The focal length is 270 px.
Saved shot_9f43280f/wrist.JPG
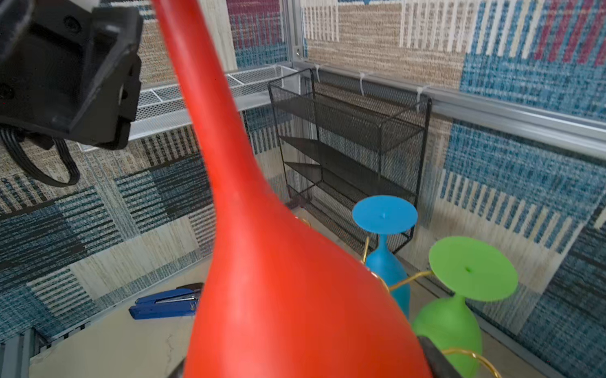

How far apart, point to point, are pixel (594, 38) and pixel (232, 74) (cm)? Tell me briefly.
Pixel (594, 38) and pixel (232, 74) sit about 61.3 cm from each other.

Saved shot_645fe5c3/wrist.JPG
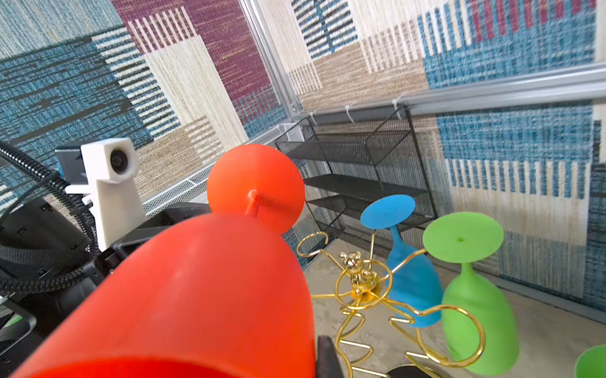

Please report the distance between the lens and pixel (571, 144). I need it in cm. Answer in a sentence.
The estimated depth of pixel (571, 144) from the camera is 38.0 cm.

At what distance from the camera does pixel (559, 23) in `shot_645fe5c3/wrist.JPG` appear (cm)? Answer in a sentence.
Seen from the camera, pixel (559, 23) in `shot_645fe5c3/wrist.JPG` lies at a depth of 32.7 cm.

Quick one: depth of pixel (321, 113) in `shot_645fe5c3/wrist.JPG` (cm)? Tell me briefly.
The depth at pixel (321, 113) in `shot_645fe5c3/wrist.JPG` is 70.1 cm.

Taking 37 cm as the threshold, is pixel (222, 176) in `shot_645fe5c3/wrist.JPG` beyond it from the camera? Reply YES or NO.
NO

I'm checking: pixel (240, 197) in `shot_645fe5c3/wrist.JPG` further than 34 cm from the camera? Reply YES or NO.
NO

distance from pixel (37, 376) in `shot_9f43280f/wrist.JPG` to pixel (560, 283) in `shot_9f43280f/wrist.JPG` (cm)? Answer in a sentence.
Between pixel (37, 376) in `shot_9f43280f/wrist.JPG` and pixel (560, 283) in `shot_9f43280f/wrist.JPG`, the distance is 93.2 cm.

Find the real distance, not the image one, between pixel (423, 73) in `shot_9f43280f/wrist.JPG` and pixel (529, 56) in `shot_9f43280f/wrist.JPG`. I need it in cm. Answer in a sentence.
The real-world distance between pixel (423, 73) in `shot_9f43280f/wrist.JPG` and pixel (529, 56) in `shot_9f43280f/wrist.JPG` is approximately 15.5 cm.

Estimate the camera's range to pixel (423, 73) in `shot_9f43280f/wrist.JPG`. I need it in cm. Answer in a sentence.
The image puts pixel (423, 73) in `shot_9f43280f/wrist.JPG` at a depth of 47.9 cm.

